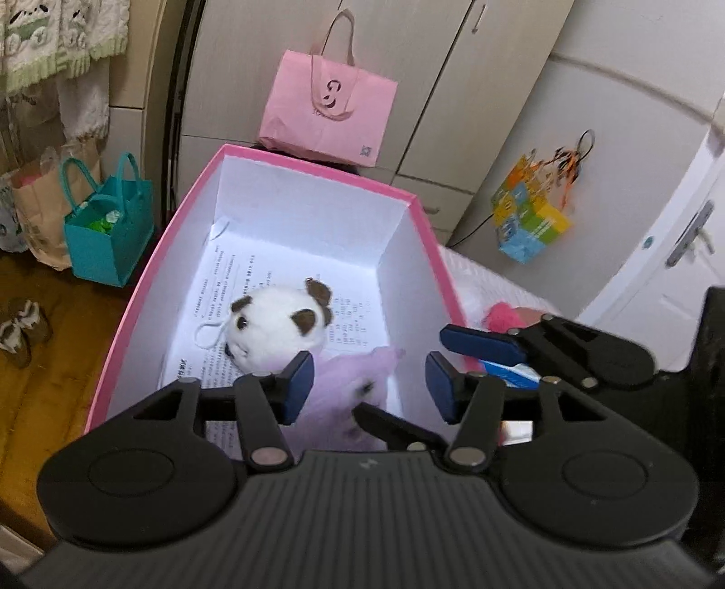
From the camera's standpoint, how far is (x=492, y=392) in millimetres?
90

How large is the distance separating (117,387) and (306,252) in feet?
0.907

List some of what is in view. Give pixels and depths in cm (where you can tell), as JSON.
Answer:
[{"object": "pink box", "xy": [426, 236], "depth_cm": 30.4}, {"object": "purple plush toy", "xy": [349, 399]}, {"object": "pink tote bag", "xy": [326, 113], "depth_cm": 78.1}, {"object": "teal bag", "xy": [107, 231]}]

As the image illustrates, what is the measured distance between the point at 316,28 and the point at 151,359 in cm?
88.6

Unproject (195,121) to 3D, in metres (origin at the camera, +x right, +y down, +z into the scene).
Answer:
(-0.488, -0.457, 0.810)

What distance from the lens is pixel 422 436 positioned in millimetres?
133

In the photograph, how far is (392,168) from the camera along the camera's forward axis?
1.077m

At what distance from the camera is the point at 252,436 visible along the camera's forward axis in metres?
0.068

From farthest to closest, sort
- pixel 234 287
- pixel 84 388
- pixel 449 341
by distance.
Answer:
pixel 84 388, pixel 234 287, pixel 449 341

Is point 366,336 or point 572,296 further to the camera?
point 572,296

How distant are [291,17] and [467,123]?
648mm

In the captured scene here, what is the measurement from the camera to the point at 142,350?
16.1cm

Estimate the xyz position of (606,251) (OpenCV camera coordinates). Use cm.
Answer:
(58.8, -7.0, 67.3)

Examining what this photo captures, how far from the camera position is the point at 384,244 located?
0.382m

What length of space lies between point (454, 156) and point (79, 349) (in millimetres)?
1386

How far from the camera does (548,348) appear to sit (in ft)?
0.530

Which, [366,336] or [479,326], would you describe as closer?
[366,336]

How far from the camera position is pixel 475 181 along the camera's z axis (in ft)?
3.879
